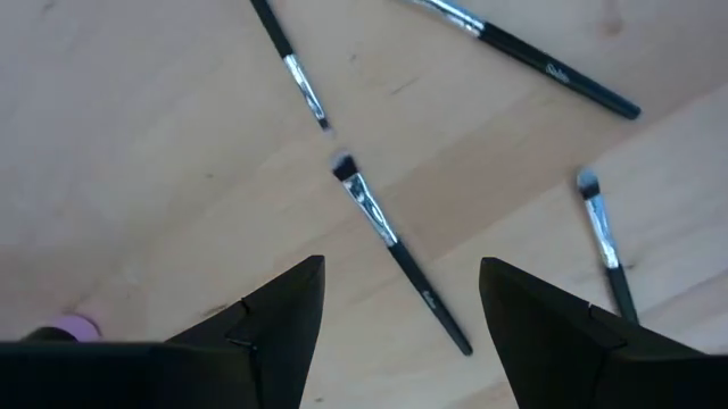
Where's the paintbrush @ (347, 174) relative to the claw, left or right?
(1) left
(2) right
1

how far till the fingertips are even with the paintbrush @ (347, 174)
(1) 3.9 centimetres
(2) 37.5 centimetres
(3) 17.7 centimetres
(4) 8.3 centimetres
4

